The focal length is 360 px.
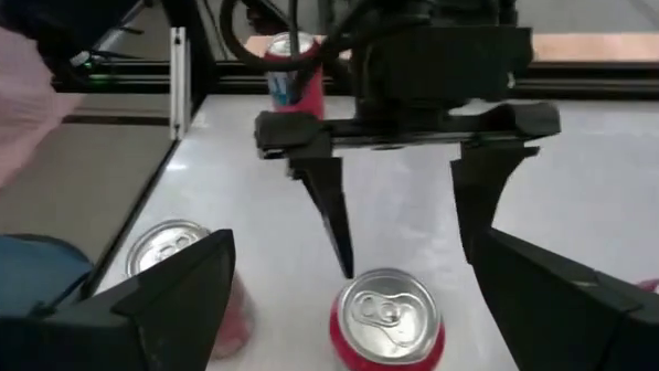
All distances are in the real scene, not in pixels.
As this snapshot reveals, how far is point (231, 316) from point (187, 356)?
7.83 inches

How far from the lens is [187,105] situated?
50.1 centimetres

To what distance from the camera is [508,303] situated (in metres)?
0.092

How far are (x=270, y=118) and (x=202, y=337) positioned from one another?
0.427 ft

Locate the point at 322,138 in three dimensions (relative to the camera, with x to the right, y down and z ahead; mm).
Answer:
(-4, -25, 194)

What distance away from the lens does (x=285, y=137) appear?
0.619 ft

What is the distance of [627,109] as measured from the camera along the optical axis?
1.548ft

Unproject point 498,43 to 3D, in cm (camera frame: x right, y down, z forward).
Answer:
(7.2, -6.1, 15.5)

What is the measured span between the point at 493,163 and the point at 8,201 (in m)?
2.038

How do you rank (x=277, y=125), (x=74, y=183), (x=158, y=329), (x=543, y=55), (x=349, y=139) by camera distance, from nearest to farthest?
(x=158, y=329), (x=277, y=125), (x=349, y=139), (x=543, y=55), (x=74, y=183)

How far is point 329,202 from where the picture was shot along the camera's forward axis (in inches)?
7.96

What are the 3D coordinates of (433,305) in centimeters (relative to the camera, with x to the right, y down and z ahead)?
(5.6, 6.5, 19.5)

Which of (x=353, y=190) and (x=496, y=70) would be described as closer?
(x=496, y=70)

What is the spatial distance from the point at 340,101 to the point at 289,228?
0.228 m

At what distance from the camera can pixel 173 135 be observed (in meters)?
0.493

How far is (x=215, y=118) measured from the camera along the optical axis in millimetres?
517

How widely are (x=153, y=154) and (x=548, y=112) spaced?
1777 mm

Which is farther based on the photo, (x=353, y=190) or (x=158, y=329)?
(x=353, y=190)

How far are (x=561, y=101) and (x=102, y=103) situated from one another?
7.480ft

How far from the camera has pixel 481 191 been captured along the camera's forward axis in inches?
9.01

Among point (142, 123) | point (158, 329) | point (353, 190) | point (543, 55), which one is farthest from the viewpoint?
point (142, 123)

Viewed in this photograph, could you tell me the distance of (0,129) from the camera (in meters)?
1.708
